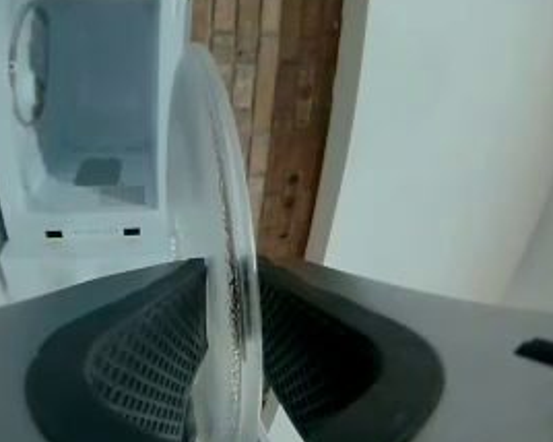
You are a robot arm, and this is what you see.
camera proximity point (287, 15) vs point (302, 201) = point (287, 15)
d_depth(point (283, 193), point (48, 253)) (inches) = 22.7
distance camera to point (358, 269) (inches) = 39.7
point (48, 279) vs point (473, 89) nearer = point (48, 279)
